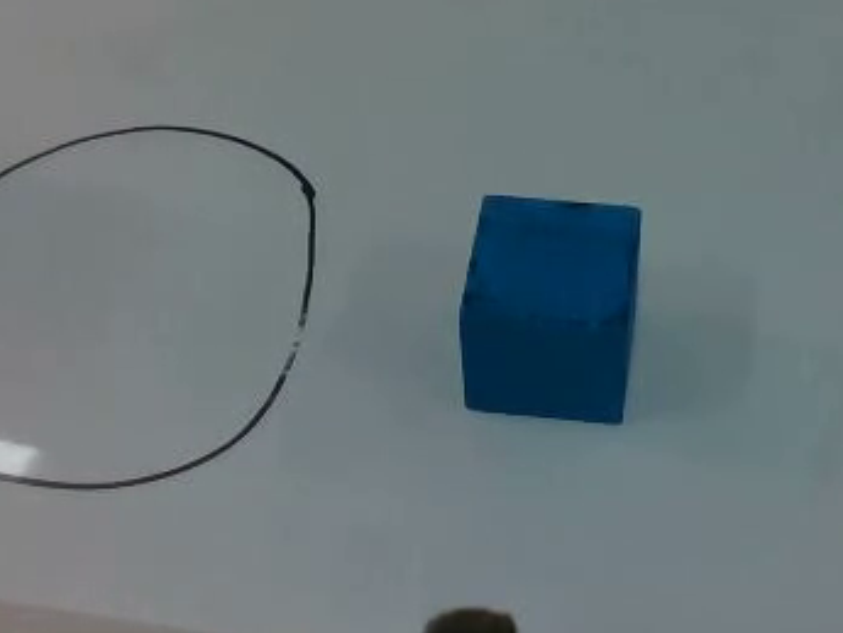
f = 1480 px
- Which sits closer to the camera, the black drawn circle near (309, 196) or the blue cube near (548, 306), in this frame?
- the blue cube
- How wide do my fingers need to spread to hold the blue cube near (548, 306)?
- 5.0cm
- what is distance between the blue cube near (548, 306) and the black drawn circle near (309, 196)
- 14.2cm
